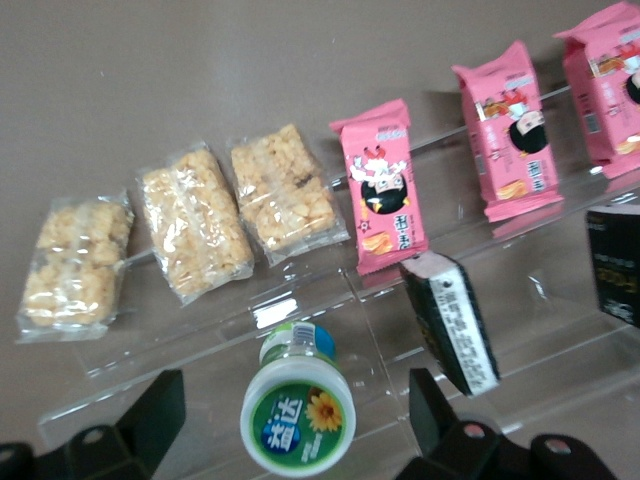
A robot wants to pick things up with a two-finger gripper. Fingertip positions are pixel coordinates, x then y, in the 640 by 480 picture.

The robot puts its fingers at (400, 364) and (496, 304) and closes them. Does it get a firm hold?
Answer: Yes

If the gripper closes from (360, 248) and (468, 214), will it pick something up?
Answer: No

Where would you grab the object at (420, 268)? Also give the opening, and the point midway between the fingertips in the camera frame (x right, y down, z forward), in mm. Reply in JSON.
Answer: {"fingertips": [[403, 331], [481, 303]], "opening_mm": 52, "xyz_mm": [73, 48, 239]}

